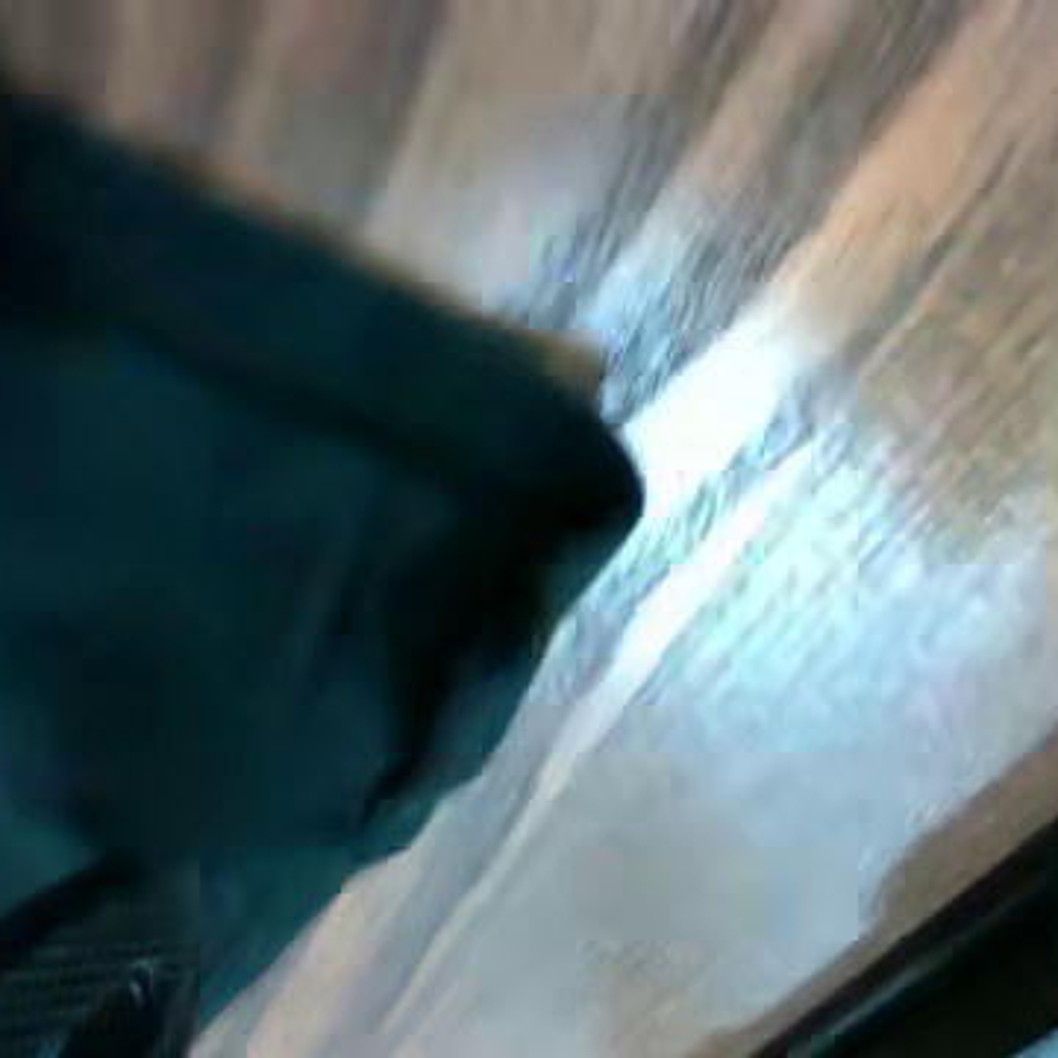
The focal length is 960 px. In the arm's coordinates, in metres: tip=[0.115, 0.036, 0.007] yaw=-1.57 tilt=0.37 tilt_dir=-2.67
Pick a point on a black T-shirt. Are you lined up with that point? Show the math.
Black T-shirt: pixel (116, 559)
Going straight down, the gripper lands at: (627, 698)
Gap right in the image ≈ -0.043 m
Gap up in the image ≈ 0.034 m
Image right, in the arm's axes = (cos(yaw), sin(yaw)) = (cos(-1.57), sin(-1.57)) = (0.001, -1.000)
Image up, in the arm's axes = (-sin(yaw), cos(yaw)) = (1.000, 0.001)
Move = gap right · image right + gap up · image up = -0.043 · (0.001, -1.000) + 0.034 · (1.000, 0.001) = (0.034, 0.043) m
Goal = tip + move = (0.115, 0.036) + (0.034, 0.043) = (0.149, 0.079) m
Length of the move = √(0.034² + 0.043²) = 0.055 m
Lined up (within 0.02 m)? 0.055 ≥ 0.02, so no
